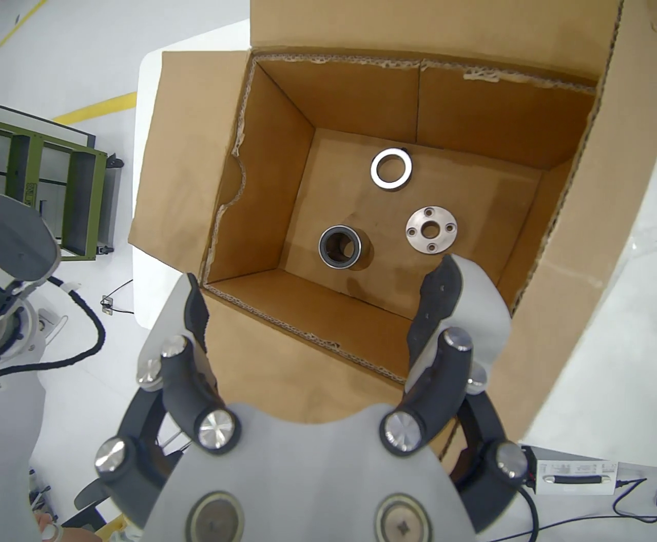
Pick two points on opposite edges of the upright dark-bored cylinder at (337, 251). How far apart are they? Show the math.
True size: about 5.1 cm
Edge pixels: (331, 267), (349, 227)
Size in pixels = sqrt((349 - 331)^2 + (267 - 227)^2) = 44 px
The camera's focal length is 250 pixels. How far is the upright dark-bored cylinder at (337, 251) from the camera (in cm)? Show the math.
Depth = focal length * true size / size in pixels = 250 * 5.1 / 44 = 29.0 cm
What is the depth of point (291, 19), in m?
0.17
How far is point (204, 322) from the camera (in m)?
0.11
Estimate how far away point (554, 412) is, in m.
0.28
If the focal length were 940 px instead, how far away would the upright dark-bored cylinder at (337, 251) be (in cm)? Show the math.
Depth = focal length * true size / size in pixels = 940 * 5.1 / 44 = 109.0 cm
